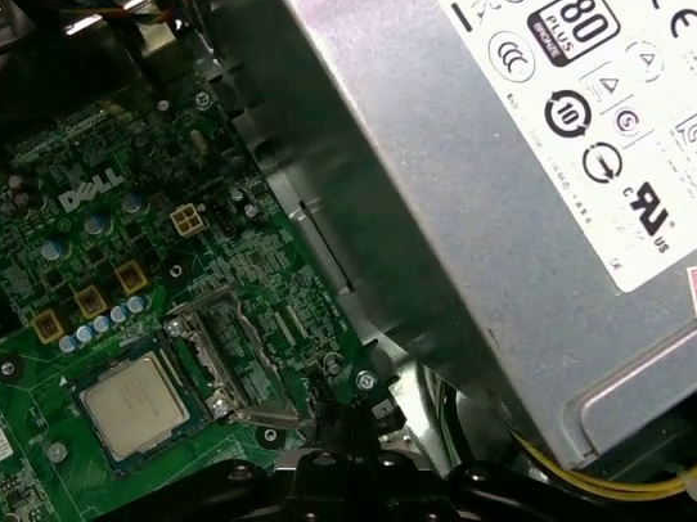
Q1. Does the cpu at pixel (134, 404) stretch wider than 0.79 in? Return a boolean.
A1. true

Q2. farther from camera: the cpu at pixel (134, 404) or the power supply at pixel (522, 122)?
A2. the cpu

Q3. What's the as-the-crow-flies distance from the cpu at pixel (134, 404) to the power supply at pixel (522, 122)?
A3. 7.0 in

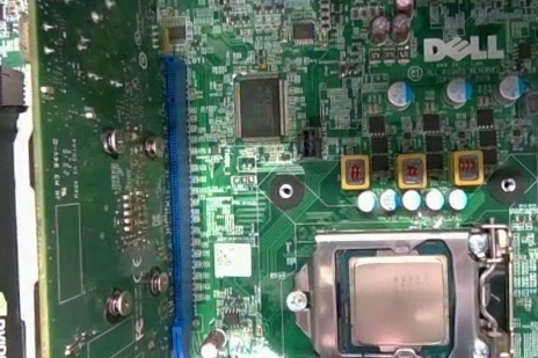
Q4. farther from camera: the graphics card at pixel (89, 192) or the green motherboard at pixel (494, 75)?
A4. the green motherboard

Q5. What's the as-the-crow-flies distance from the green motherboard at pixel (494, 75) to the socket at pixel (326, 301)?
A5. 3.7 in

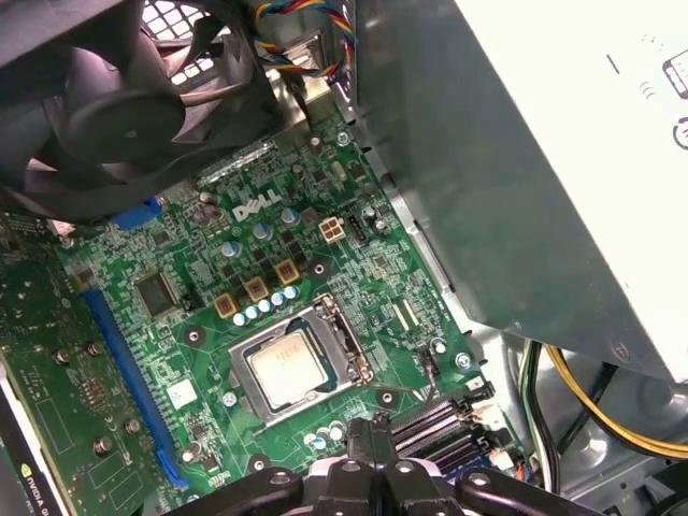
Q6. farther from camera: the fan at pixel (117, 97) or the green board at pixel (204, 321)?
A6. the green board

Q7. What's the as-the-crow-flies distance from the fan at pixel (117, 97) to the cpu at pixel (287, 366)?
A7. 5.7 in

